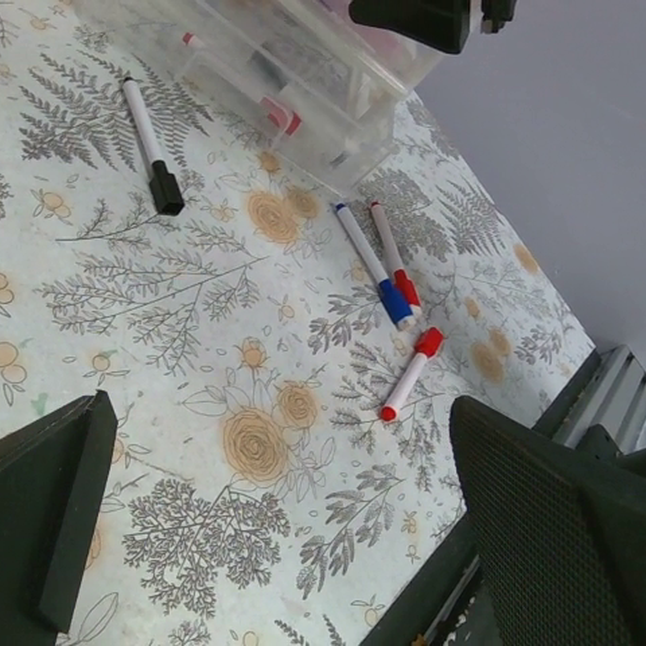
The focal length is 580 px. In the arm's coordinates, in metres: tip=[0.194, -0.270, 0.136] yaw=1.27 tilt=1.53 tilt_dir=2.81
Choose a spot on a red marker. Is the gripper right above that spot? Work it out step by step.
Red marker: pixel (428, 343)
Where the gripper would land: (95, 531)
Gap right in the image ~ 0.212 m
Gap up in the image ~ 0.171 m
Image right, in the arm's axes = (cos(yaw), sin(yaw)) = (cos(1.27), sin(1.27)) = (0.296, 0.955)
Image up, in the arm's axes = (-sin(yaw), cos(yaw)) = (-0.955, 0.296)
Move = gap right * image right + gap up * image up = 0.212 * (0.296, 0.955) + 0.171 * (-0.955, 0.296) = (-0.101, 0.253) m
Target = tip + move = (0.194, -0.270) + (-0.101, 0.253) = (0.093, -0.017) m
Distance to move = sqrt((-0.101)**2 + 0.253**2) = 0.272 m
Lined up (within 0.02 m)? 0.272 >= 0.02, so no
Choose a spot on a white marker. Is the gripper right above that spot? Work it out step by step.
White marker: pixel (163, 182)
Where the gripper would land: (95, 531)
Gap right in the image ~ -0.005 m (measured in the arm's xy plane; from this camera angle, the point appears right of the landing spot)
Gap up in the image ~ 0.199 m
Image right, in the arm's axes = (cos(yaw), sin(yaw)) = (cos(1.27), sin(1.27)) = (0.296, 0.955)
Image up, in the arm's axes = (-sin(yaw), cos(yaw)) = (-0.955, 0.296)
Move = gap right * image right + gap up * image up = -0.005 * (0.296, 0.955) + 0.199 * (-0.955, 0.296) = (-0.192, 0.054) m
Target = tip + move = (0.194, -0.270) + (-0.192, 0.054) = (0.002, -0.216) m
Distance to move = sqrt((-0.192)**2 + 0.054**2) = 0.199 m
Lined up (within 0.02 m)? 0.199 >= 0.02, so no
